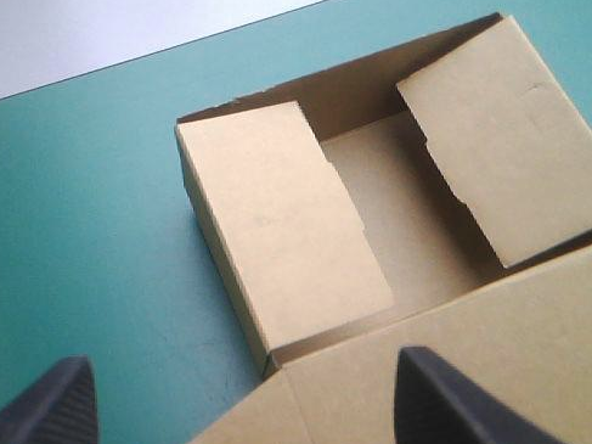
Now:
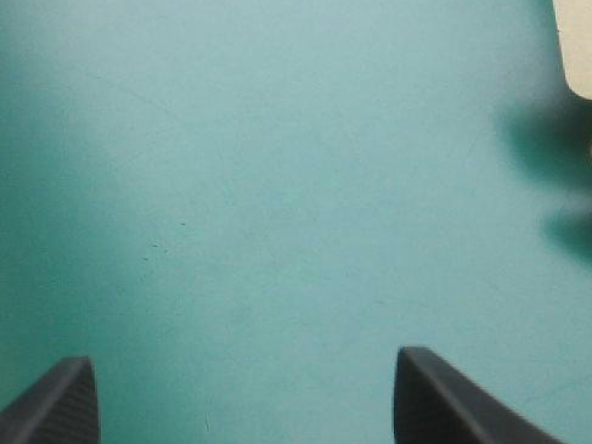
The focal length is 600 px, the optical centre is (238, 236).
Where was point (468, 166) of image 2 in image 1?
hidden
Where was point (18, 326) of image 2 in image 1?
out of view
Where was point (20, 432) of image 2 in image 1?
on the gripper
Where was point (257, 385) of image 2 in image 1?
out of view
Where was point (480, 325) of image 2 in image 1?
out of view
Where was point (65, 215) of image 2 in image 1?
out of view
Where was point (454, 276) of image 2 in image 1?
out of view
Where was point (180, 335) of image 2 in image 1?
out of view
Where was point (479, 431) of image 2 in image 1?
on the gripper
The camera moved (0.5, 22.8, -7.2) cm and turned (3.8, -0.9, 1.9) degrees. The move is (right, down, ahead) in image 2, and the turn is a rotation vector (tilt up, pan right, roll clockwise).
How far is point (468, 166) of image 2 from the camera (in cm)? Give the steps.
In image 1: hidden, so can't triangulate
Depth by eye ≈ 50.7 cm
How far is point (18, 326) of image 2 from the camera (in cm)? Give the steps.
In image 1: out of view, so can't triangulate
Depth by eye ≈ 45.2 cm
